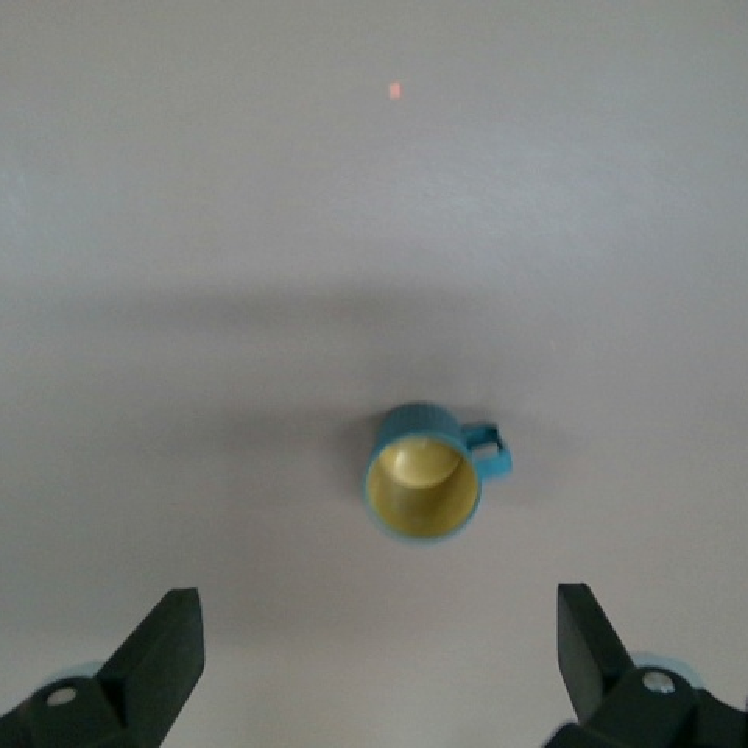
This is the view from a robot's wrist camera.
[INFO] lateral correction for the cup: Right
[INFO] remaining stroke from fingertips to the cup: 33.8 centimeters
